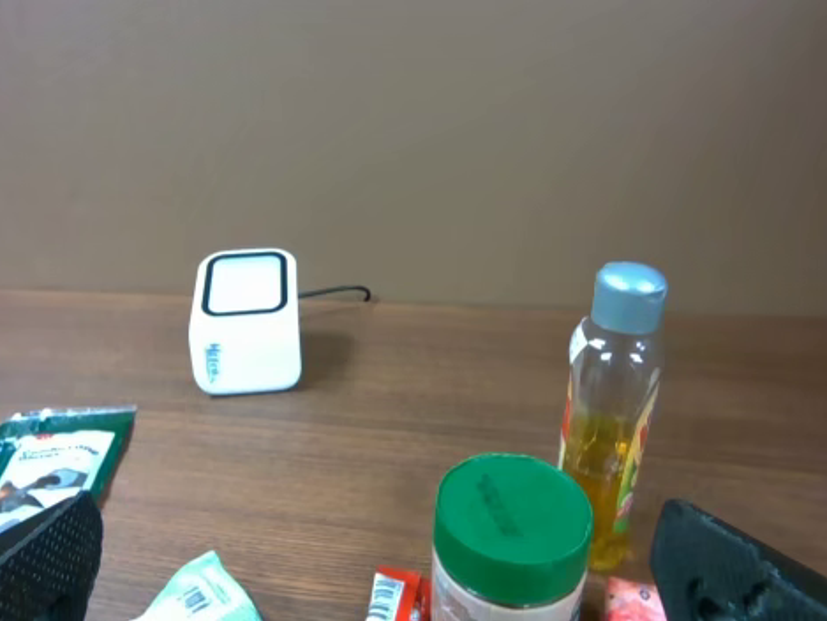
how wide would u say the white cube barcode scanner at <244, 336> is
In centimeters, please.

Maybe 8.6 cm.

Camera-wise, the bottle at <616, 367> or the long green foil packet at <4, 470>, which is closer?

Going with the bottle.

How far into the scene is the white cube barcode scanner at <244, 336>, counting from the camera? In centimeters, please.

The depth is 45.1 cm.

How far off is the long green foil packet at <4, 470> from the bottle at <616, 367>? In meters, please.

About 0.378 m apart.

